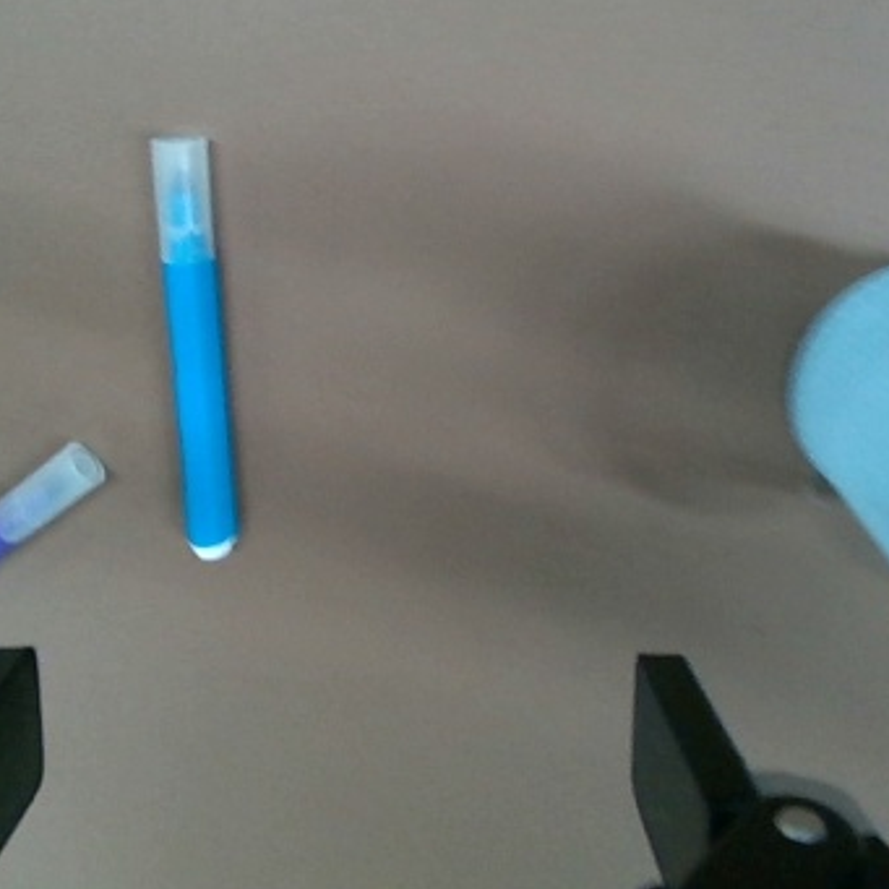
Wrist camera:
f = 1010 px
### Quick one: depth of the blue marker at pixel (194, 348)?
Roughly 29.8 centimeters.

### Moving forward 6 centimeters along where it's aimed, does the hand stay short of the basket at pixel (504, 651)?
The camera can't see the basket from here.

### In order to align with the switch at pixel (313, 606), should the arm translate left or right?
I can't find the switch in this picture.

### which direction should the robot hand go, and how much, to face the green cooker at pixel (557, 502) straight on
I can't tell, because I don't see any green cooker.

